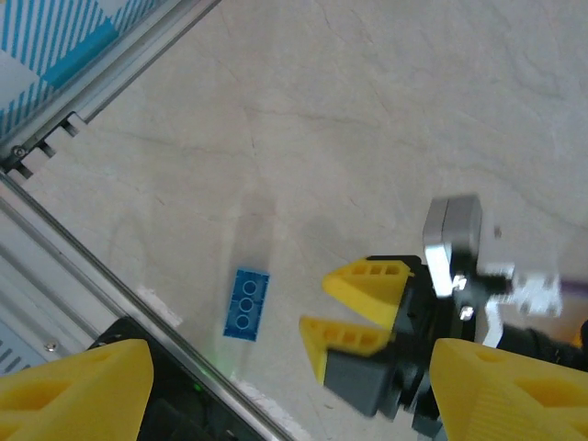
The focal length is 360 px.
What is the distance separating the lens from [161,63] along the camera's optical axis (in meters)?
0.346

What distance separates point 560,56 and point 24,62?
0.543 metres

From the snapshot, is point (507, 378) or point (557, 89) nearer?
point (507, 378)

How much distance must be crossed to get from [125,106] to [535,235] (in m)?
0.445

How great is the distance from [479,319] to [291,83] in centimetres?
27.6

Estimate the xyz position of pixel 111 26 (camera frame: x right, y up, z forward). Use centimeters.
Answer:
(-17.9, 19.7, 36.0)

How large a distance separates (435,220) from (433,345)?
67mm

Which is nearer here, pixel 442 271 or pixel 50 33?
pixel 442 271

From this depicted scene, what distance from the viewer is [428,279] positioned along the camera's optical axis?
0.229 m

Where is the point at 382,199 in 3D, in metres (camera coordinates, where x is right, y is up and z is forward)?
(0.096, 0.022, 0.370)

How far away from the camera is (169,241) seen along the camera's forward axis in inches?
13.60

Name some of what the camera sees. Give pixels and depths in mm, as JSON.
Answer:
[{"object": "brick", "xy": [244, 304], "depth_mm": 332}]

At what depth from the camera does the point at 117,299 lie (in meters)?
0.340

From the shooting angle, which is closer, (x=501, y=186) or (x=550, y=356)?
(x=550, y=356)

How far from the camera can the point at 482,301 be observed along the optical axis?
16.9 cm

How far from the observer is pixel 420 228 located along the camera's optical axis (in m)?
0.375

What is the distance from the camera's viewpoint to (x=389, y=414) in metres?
0.208

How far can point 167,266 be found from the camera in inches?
13.58
